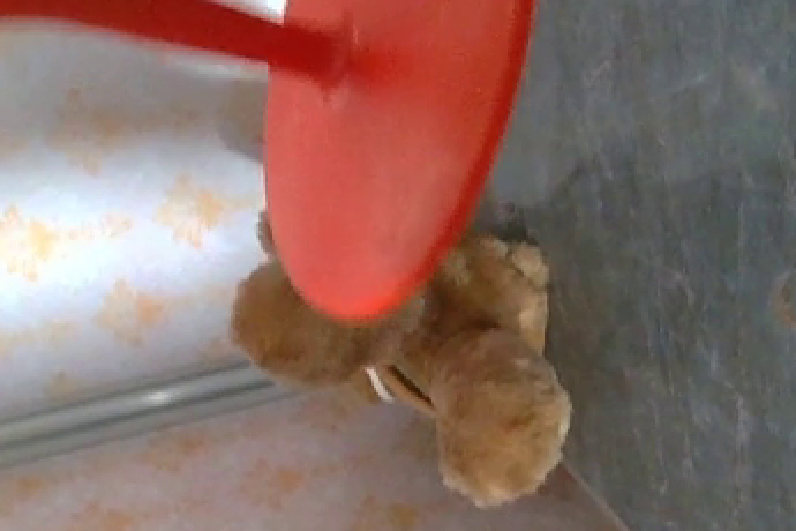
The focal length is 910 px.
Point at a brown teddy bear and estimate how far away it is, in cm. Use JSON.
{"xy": [437, 361], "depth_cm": 46.8}
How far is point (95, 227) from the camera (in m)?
0.670
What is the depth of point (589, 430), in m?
0.488
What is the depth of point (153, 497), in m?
0.655
